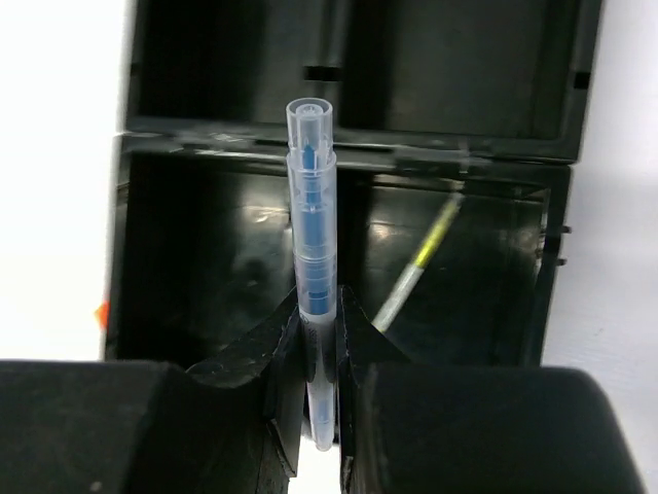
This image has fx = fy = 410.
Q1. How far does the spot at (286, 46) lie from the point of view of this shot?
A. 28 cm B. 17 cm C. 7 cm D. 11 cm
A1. A.

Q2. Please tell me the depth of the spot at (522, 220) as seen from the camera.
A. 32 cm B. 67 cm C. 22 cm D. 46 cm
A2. C.

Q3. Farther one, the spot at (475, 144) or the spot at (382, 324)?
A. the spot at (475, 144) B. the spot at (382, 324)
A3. B.

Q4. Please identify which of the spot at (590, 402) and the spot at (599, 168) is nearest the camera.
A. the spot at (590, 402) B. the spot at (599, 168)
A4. A.

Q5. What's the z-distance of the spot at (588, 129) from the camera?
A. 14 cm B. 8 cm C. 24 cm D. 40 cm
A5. C.

